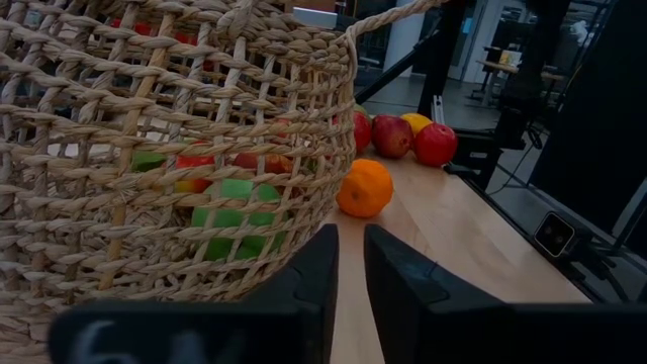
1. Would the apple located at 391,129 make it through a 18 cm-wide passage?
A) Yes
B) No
A
